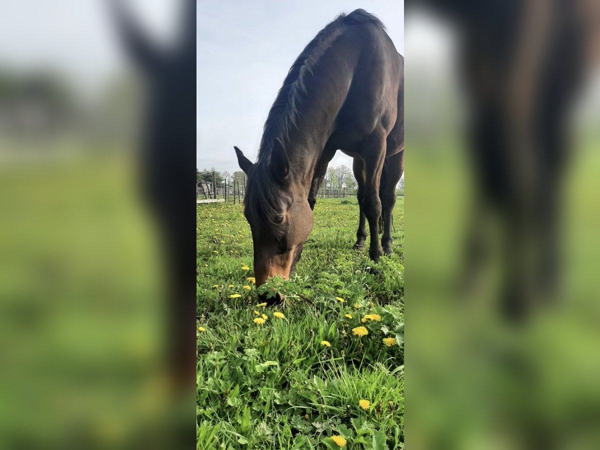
Work out how far the horse near x=323, y=126 is from the camera's viewpoint.
The distance between the lens and the horse near x=323, y=126 is 2.03 metres.

